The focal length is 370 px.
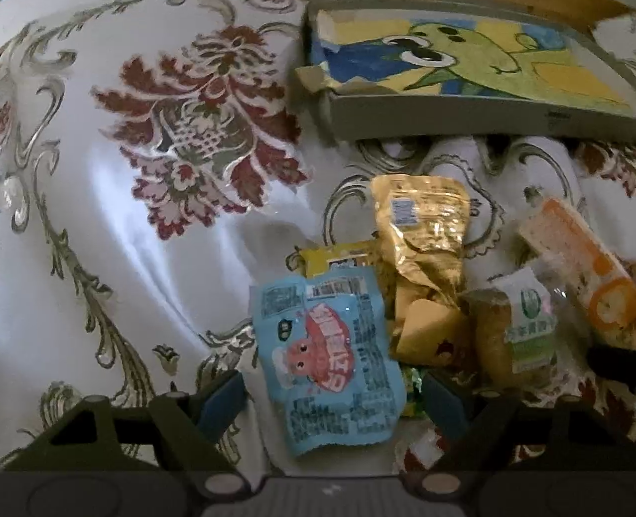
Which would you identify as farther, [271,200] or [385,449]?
[271,200]

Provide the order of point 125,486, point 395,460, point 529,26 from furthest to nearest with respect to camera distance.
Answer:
point 529,26
point 395,460
point 125,486

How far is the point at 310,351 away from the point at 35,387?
0.145 m

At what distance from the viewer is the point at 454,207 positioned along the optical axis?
0.622 feet

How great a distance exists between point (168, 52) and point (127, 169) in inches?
4.72

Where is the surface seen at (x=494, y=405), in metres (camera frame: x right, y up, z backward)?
(0.049, -0.040, -0.088)

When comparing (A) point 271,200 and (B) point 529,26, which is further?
(B) point 529,26

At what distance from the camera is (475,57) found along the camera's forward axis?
1.067ft

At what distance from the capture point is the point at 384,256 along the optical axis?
181mm

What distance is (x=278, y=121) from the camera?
251 mm

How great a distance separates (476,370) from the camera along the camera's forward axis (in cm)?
16.9

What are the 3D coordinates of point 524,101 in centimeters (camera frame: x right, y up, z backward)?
(14.1, 11.2, -21.2)

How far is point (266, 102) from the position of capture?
0.249m

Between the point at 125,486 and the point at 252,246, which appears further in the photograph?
the point at 252,246

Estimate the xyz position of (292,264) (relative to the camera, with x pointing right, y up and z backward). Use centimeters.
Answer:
(-1.5, -0.4, -21.6)

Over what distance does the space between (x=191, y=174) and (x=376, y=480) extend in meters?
0.204

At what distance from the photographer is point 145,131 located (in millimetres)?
209

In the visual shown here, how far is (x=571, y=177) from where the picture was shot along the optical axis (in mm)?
220

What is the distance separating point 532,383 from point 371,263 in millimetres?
111

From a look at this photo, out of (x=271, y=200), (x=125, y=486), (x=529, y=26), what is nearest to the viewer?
(x=125, y=486)

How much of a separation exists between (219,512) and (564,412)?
0.085m

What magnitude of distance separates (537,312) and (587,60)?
1.351 ft

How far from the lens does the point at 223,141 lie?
0.232 m
